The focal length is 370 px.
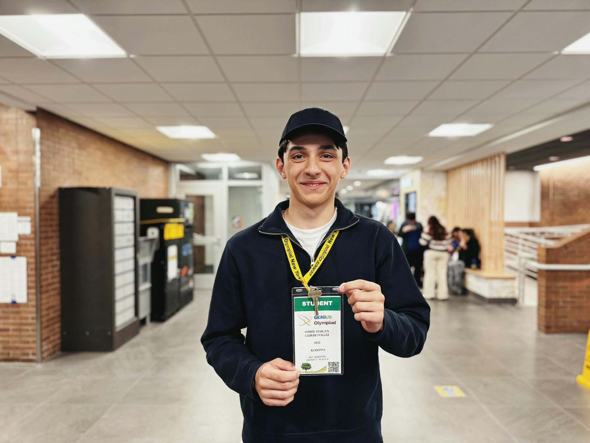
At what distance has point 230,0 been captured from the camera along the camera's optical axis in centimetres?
217

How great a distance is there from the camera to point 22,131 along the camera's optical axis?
4.10 metres

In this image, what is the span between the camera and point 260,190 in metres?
8.73

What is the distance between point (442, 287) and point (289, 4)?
20.6 ft

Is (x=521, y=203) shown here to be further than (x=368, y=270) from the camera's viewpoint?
Yes

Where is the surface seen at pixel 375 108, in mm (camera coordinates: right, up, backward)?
(949, 1327, -4297)

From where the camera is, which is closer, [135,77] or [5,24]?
[5,24]

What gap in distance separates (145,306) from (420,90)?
483 centimetres

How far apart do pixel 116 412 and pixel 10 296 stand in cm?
212

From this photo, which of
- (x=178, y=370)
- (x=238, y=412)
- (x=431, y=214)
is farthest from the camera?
(x=431, y=214)

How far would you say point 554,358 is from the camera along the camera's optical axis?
420cm

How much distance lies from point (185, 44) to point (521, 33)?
2.39 meters

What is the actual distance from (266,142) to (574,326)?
5.39m

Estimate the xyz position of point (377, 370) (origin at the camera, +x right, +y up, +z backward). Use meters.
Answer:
(0.28, -0.50, -1.23)

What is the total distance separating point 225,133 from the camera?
5637 mm

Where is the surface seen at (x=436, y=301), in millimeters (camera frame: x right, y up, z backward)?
(2740, -1553, -7113)

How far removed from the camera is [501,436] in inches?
106

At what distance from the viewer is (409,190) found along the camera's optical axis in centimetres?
1095

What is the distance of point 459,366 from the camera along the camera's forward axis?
3977mm

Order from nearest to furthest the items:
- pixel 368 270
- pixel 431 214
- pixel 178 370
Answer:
pixel 368 270 < pixel 178 370 < pixel 431 214

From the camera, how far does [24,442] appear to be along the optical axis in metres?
2.67

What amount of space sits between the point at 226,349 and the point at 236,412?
7.56 ft

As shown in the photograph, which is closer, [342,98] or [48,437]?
[48,437]
